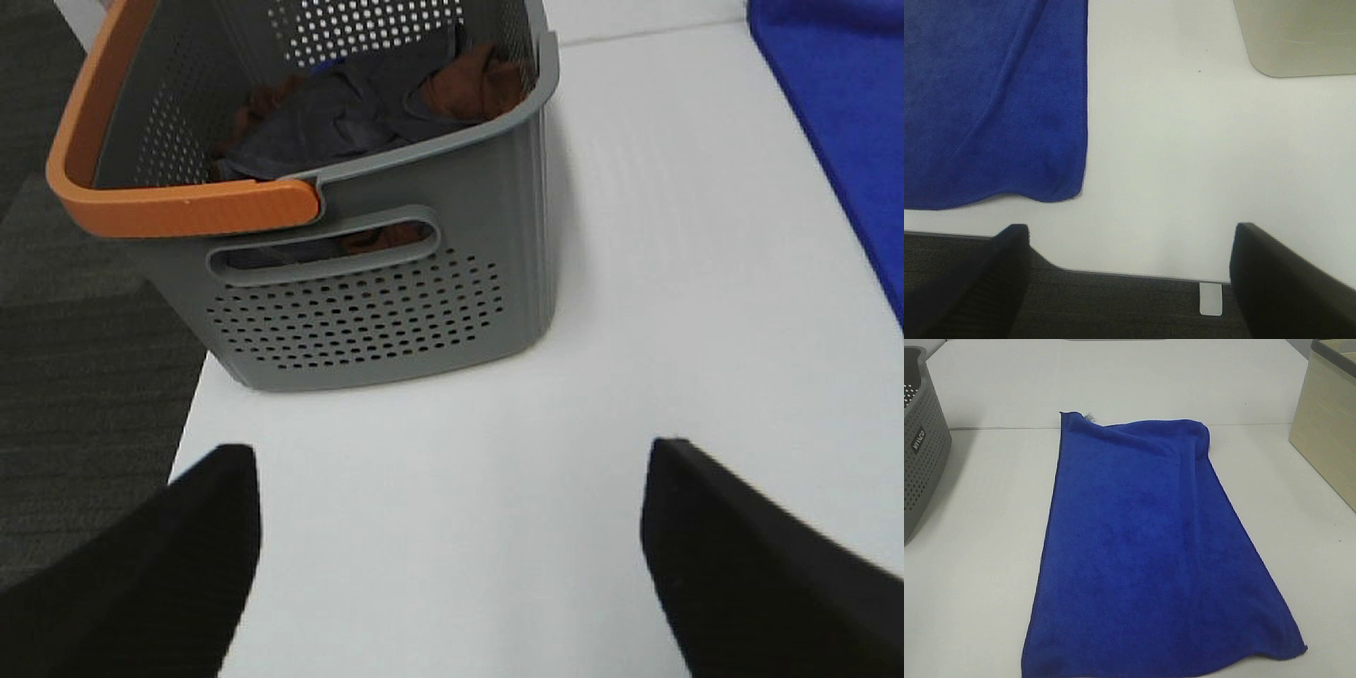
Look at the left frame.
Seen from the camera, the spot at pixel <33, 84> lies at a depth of 230.1 centimetres.
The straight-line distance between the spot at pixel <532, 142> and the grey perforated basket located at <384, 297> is 12.1 centimetres.
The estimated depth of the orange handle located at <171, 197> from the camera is 31.8 centimetres.
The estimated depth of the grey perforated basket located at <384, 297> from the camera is 39.5 centimetres.
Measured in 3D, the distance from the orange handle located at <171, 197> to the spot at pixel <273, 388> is 18.7 centimetres.
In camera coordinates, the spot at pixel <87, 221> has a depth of 33.5 centimetres.
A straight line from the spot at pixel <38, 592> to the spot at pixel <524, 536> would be 34.4 centimetres long.
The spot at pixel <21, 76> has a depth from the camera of 234.0 centimetres.
